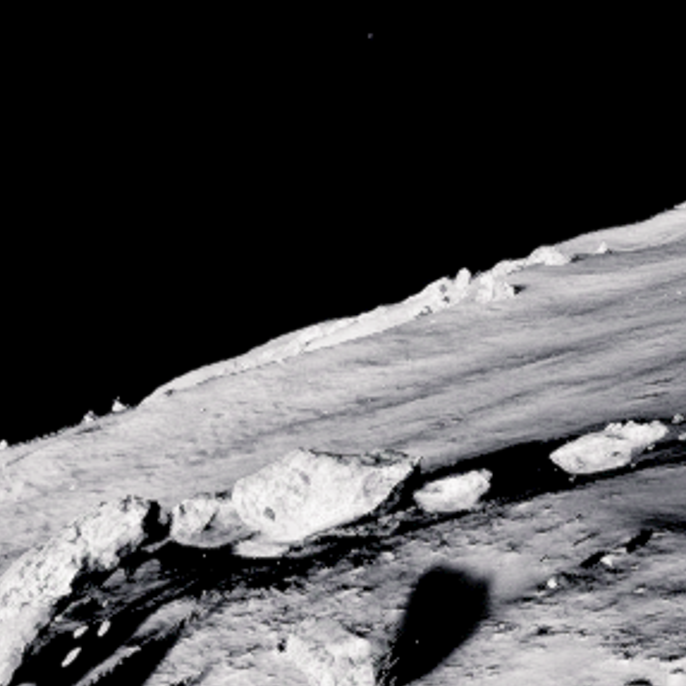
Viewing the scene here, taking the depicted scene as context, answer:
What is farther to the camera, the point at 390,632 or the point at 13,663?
the point at 13,663

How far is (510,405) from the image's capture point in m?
42.3

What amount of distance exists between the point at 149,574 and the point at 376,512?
25.5 m

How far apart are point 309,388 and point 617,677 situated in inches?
2717

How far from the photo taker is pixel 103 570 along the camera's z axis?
20.7ft

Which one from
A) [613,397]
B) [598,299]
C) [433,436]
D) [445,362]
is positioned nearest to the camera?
[613,397]

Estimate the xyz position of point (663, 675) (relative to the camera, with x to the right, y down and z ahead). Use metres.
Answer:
(1.29, 1.39, 3.52)

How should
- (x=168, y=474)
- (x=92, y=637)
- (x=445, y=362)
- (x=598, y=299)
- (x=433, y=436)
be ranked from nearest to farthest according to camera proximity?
(x=92, y=637), (x=433, y=436), (x=168, y=474), (x=445, y=362), (x=598, y=299)

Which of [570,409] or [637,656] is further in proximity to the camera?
[570,409]

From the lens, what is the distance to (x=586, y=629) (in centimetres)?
406

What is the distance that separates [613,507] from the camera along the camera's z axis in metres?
5.34

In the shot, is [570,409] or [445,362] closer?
[570,409]

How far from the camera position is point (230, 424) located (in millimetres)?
67585

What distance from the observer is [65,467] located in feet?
237

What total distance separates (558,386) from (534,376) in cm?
544

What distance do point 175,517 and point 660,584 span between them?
3.86 meters

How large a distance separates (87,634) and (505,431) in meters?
30.2

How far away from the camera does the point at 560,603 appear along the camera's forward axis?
439cm

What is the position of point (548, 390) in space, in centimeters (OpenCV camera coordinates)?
(1027, 259, 4280)

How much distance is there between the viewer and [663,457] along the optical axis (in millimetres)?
8696

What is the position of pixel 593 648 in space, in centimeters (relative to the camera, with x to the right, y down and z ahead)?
(112, 144, 388)

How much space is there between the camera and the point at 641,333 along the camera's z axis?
51.7 metres

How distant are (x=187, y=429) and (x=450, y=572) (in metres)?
67.6
